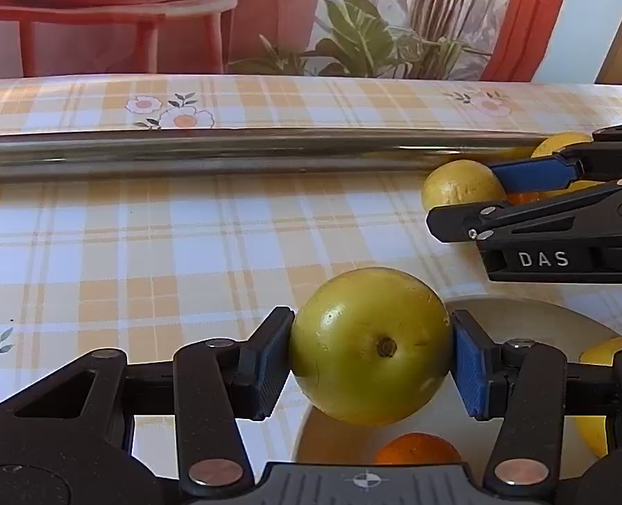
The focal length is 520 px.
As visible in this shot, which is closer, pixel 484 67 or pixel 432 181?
pixel 432 181

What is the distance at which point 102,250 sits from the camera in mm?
255

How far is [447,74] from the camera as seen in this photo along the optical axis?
747mm

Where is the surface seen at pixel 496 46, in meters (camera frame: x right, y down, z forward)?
(0.282, -0.316, 0.719)

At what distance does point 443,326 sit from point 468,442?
4.08 inches

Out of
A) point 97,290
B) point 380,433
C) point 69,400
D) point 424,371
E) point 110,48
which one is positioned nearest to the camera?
point 69,400

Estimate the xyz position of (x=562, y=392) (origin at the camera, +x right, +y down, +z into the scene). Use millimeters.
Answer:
(42, 25, 79)

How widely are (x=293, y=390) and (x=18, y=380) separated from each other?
12.2 cm

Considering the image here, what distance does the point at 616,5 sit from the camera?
0.97 m

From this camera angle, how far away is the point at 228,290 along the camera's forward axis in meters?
0.25

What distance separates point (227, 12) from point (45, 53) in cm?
26.9

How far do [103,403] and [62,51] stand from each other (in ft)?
2.30

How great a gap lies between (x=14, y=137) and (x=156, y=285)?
0.426 feet

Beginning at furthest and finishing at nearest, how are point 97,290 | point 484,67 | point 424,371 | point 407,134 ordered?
point 484,67 → point 407,134 → point 97,290 → point 424,371

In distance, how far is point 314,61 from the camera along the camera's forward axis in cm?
72.4

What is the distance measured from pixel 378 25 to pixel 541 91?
0.29 meters

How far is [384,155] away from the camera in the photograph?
322mm

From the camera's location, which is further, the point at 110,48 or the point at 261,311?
the point at 110,48

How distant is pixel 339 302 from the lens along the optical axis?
129 mm

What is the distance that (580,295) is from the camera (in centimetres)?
28.1

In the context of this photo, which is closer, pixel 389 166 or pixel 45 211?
pixel 45 211

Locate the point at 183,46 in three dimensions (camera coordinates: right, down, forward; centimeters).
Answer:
(-18.2, -27.9, 66.6)

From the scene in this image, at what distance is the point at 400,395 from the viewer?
127 millimetres
